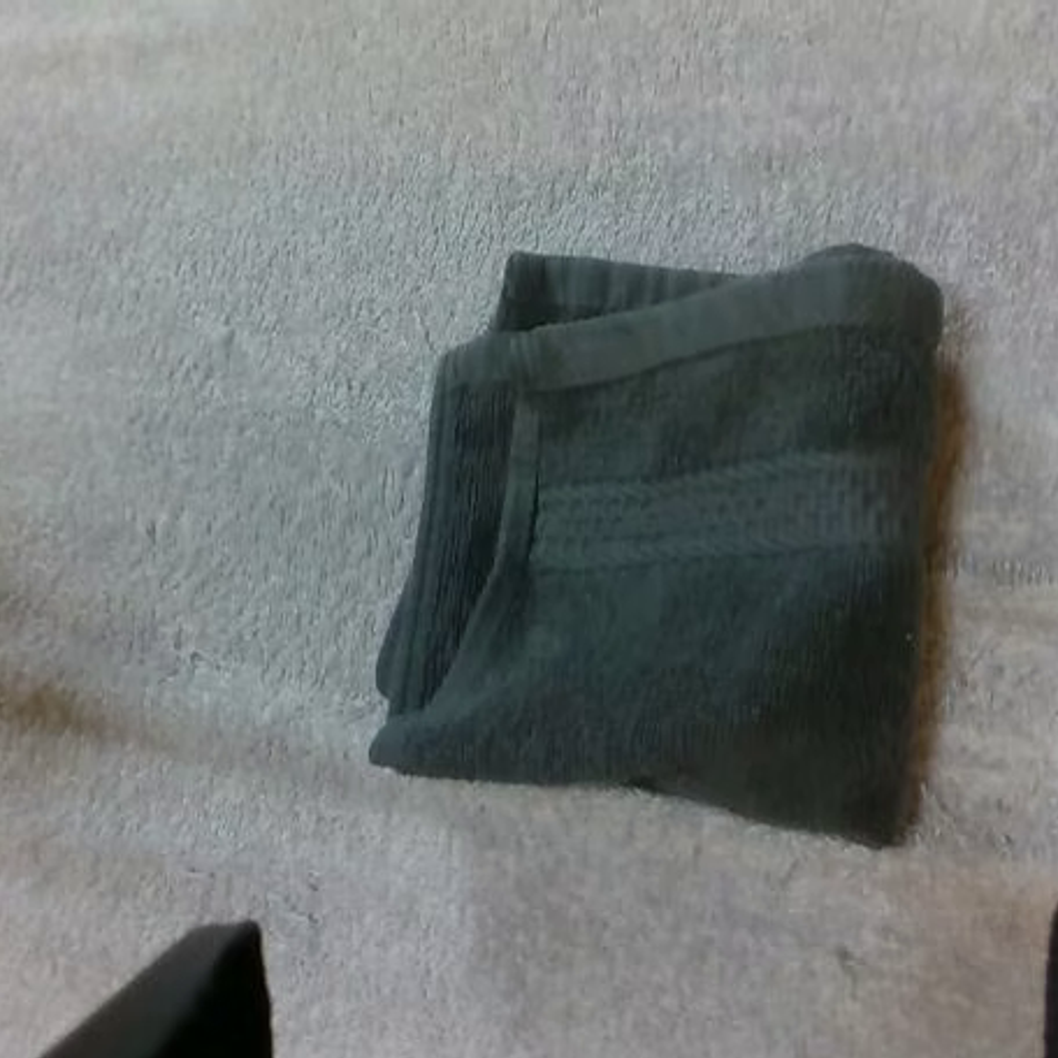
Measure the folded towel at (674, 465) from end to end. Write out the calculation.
Actual size ≈ 14.8 cm
Opposite edges: (637, 785), (697, 273)
Apparent size = sqrt((697 - 637)^2 + (785 - 273)^2) = 516 px
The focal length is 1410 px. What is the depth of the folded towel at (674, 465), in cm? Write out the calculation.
Depth = focal length * actual size / apparent size = 1410 * 14.8 / 516 = 40.4 cm
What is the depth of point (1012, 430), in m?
0.36
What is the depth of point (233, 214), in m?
0.49
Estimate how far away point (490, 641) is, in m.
0.41
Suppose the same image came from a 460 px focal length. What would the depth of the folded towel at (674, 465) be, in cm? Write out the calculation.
Depth = focal length * actual size / apparent size = 460 * 14.8 / 516 = 13.2 cm
